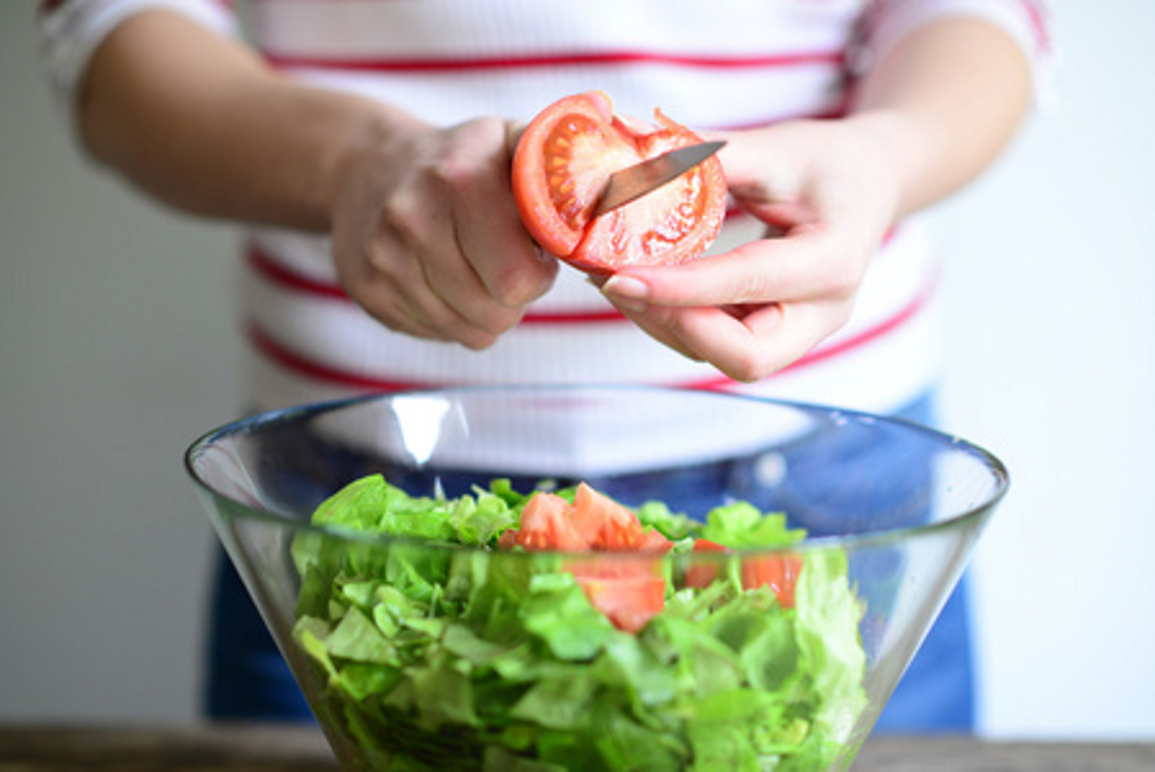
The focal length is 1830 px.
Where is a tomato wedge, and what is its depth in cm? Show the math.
Pixel: (582, 176)
Endpoints: (518, 150), (718, 230)
Span in pixels = √((718 - 518)² + (230 - 150)²) = 215 px
Actual span ≈ 7.2 cm
Distance = focal length · actual span / span in pixels = 1830 · 7.2 / 215 = 61.3 cm
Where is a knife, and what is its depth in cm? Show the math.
Pixel: (652, 173)
Endpoints: (595, 207), (724, 142)
Span in pixels = √((724 - 595)² + (207 - 142)²) = 144 px
Actual span ≈ 4.6 cm
Distance = focal length · actual span / span in pixels = 1830 · 4.6 / 144 = 58.5 cm
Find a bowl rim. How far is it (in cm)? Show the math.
Pixel: (600, 554)
Endpoints: (183, 454), (1009, 485)
Span in pixels = √((1009 - 183)² + (485 - 454)²) = 827 px
Actual span ≈ 24.0 cm
Distance = focal length · actual span / span in pixels = 1830 · 24.0 / 827 = 53.1 cm
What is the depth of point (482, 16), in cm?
88.6
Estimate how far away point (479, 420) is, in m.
0.724
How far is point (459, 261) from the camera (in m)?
0.650
